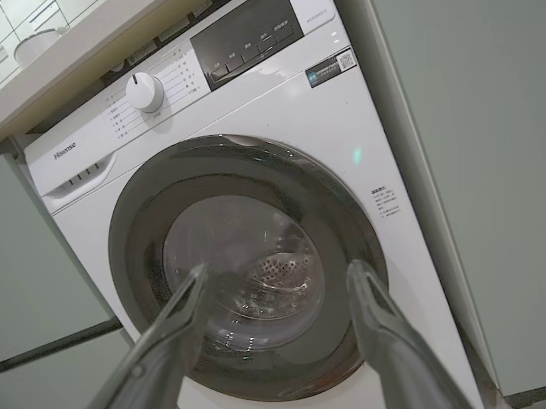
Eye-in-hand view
**How much jaw opening does the dark glossy display panel require?**
Something like 8.3 cm.

**Tell me the actual length of the dark glossy display panel.**
Roughly 15.5 cm at its longest.

**distance from camera to the dark glossy display panel?**
Its depth is about 45.8 cm.

**Work out how far the QR code is from the camera's viewpoint.**
It's about 43.5 cm away.

